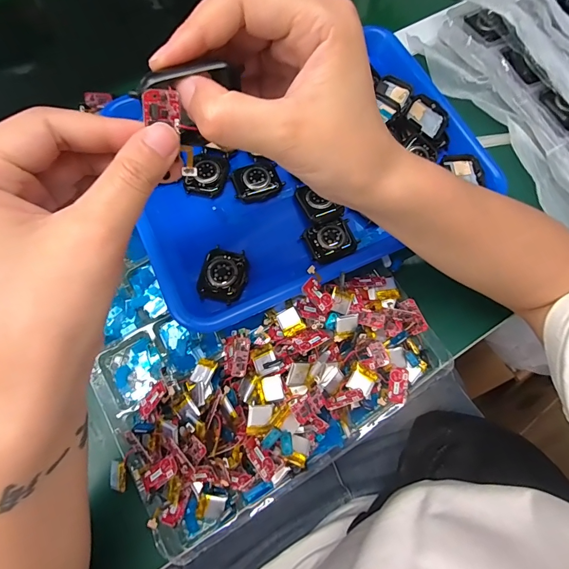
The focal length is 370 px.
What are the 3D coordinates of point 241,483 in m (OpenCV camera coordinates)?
(-0.032, 0.147, 0.285)

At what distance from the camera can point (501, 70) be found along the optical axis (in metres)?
0.37

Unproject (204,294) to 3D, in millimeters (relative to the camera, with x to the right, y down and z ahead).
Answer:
(-65, 6, 298)

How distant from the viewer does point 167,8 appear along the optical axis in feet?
2.25

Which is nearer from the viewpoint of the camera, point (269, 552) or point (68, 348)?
point (68, 348)

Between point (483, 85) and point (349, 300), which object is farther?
point (483, 85)

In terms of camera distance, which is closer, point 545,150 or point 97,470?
point 97,470

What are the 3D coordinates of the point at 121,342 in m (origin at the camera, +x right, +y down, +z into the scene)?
(-0.137, 0.047, 0.310)

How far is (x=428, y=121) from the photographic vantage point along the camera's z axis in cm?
35.9

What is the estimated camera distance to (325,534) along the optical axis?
0.40 m

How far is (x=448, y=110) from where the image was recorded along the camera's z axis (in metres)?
0.35

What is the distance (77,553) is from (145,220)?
216 millimetres

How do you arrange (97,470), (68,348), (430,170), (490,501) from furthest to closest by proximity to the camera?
(97,470) > (490,501) > (430,170) > (68,348)

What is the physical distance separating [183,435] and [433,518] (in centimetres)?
18.8

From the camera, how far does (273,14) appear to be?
13.3 cm

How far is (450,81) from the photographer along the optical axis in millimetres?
389

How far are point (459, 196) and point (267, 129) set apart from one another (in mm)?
123

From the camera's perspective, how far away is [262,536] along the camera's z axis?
0.43 m

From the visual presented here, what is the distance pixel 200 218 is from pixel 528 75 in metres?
0.36

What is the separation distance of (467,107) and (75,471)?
0.46m

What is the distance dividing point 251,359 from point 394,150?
18.2cm

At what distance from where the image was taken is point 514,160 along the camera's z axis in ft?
1.17

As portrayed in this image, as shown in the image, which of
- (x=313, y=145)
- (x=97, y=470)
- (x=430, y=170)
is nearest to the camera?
(x=313, y=145)
